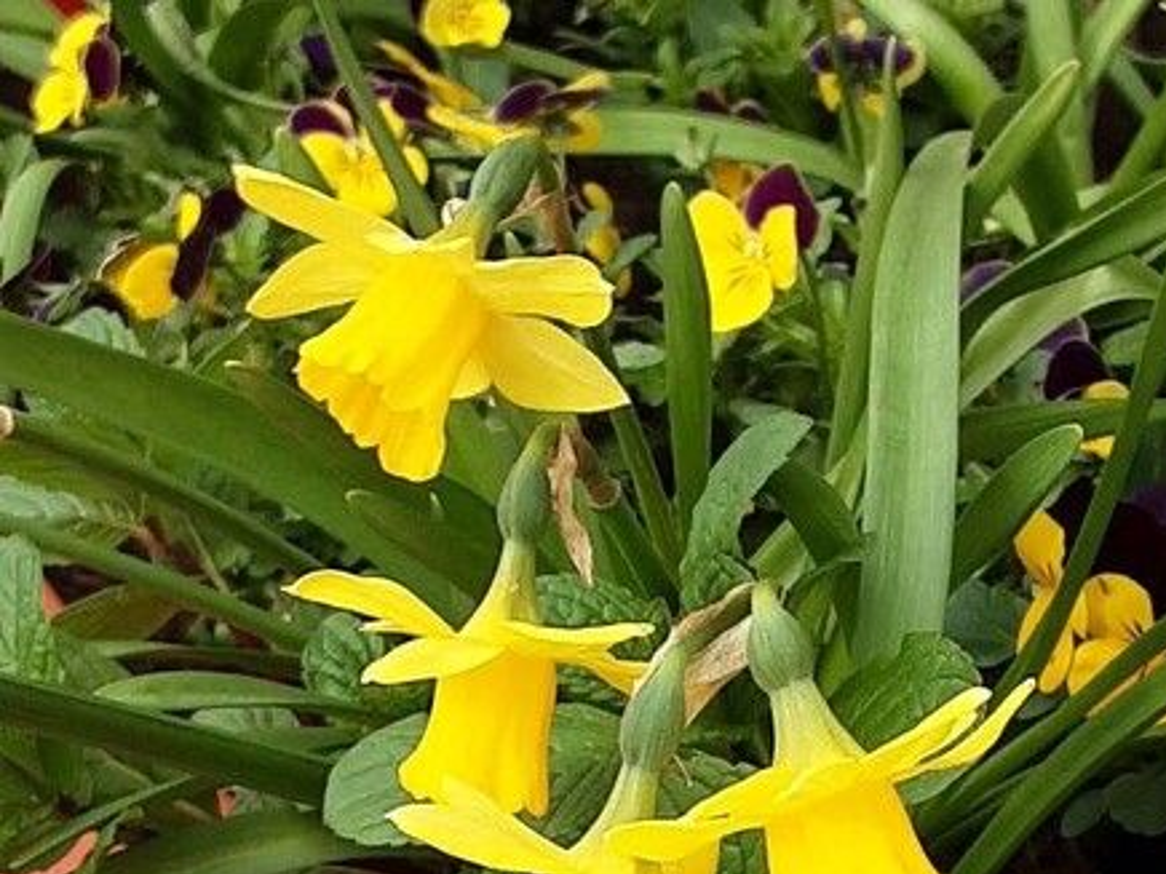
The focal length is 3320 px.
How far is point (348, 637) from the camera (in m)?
0.510
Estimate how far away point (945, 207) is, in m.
0.566
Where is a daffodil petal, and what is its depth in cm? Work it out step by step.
Pixel: (308, 209)
Edges: (234, 177), (405, 239)
Size in the image = √((405 − 234)² + (239 − 177)²) = 182 px
Real size ≈ 2.3 cm
Depth = focal length × real size ÷ size in the image = 3320 × 2.3 ÷ 182 = 42.0 cm
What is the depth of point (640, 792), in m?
0.406
